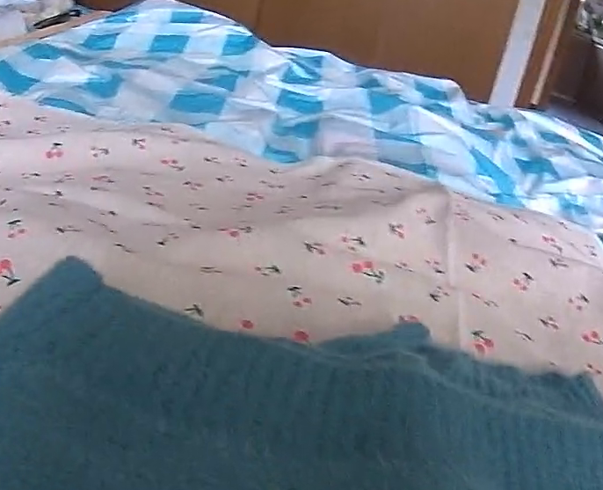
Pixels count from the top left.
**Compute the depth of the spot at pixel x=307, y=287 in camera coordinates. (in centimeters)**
35.4 cm

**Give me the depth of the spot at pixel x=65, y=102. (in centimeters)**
59.1 cm

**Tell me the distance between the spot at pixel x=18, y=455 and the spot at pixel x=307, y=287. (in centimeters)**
21.0 cm

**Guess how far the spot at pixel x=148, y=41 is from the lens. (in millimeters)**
966 mm

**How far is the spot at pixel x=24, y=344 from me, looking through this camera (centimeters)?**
20.1 cm

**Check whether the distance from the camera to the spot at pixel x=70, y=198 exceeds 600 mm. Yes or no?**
no

